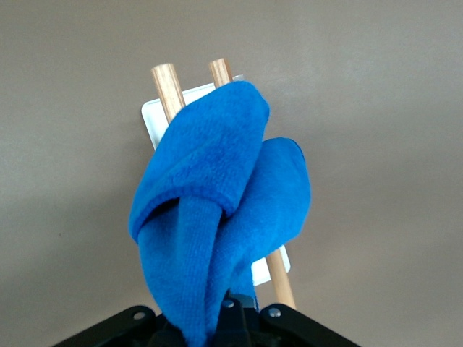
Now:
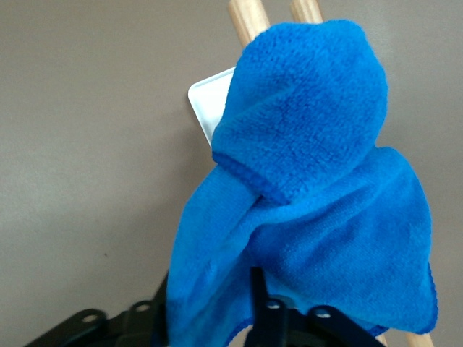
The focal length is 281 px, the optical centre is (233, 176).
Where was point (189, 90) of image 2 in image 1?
[142, 106]
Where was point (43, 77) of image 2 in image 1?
[17, 81]
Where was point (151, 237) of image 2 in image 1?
[100, 223]
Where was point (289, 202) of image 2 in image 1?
moved
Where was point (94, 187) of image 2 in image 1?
[55, 178]
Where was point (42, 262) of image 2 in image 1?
[3, 236]
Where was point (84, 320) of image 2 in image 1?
on the gripper
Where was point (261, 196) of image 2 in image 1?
moved
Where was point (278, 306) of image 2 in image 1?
on the gripper
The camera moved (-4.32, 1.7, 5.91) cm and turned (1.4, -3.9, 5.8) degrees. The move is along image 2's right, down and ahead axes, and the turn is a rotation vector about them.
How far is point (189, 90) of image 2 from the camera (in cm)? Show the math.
Match in image 1: (142, 106)
Lens distortion: small
Corrected for the turn = (142, 106) rotated by (-1.4, 3.9, -5.8) degrees = (157, 123)
Disparity in y = 123 - 90 = 33 px
Pixels from centre = 123 - 176 = -53 px
Depth = (focal length · move down - pixels from centre · move ahead) / disparity = (281 · 1.7 - (-53) · 5.91) / 33 = (477.7 - (-313.23)) / 33 = 790.93 / 33 = 24.0 cm
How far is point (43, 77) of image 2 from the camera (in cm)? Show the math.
Match in image 1: (17, 81)
Lens distortion: small
Corrected for the turn = (17, 81) rotated by (-1.4, 3.9, -5.8) degrees = (40, 113)
Disparity in y = 113 - 77 = 36 px
Pixels from centre = 113 - 176 = -63 px
Depth = (focal length · move down - pixels from centre · move ahead) / disparity = (281 · 1.7 - (-63) · 5.91) / 36 = (477.7 - (-372.33)) / 36 = 850.03 / 36 = 23.6 cm
